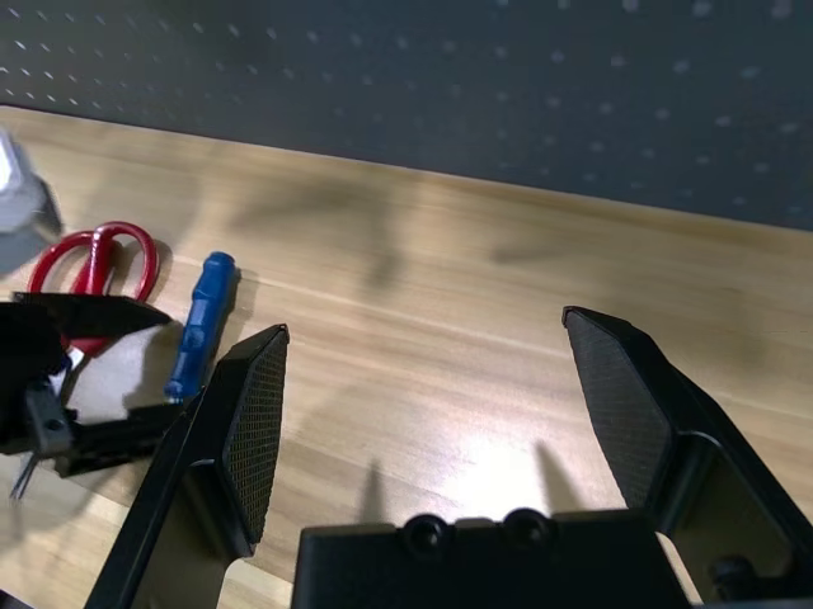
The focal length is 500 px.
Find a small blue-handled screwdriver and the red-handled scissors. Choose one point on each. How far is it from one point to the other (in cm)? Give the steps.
Small blue-handled screwdriver: pixel (212, 288), depth ≈ 25.4 cm
Red-handled scissors: pixel (94, 275), depth ≈ 28.0 cm
Difference across the image ≈ 7.7 cm
Depth difference = 28.0 - 25.4 = 2.6 cm
Distance = √(difference across the image² + depth difference²) = √(7.7² + 2.6²) = 8.1 cm
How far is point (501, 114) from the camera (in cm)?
23.2
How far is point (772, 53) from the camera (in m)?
0.170
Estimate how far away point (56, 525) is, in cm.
21.4
